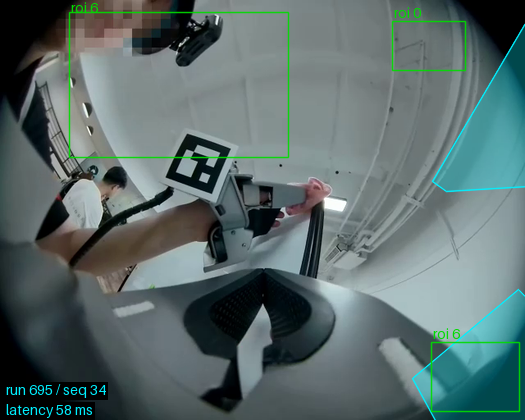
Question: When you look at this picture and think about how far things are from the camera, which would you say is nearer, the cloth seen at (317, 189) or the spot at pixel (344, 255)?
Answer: the cloth seen at (317, 189)

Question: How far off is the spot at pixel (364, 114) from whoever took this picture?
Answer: 4.2 feet

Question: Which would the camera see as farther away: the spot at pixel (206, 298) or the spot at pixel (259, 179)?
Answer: the spot at pixel (259, 179)

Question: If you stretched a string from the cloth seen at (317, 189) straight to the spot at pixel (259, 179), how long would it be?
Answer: 9.1 feet

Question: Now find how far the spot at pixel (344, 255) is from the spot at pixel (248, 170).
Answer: 9.7 feet

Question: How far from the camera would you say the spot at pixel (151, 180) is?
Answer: 9.7 feet

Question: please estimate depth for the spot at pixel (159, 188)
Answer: 10.6 feet

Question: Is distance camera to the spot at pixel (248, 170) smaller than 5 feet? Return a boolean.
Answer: false

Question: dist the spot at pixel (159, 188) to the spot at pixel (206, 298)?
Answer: 15.0 feet

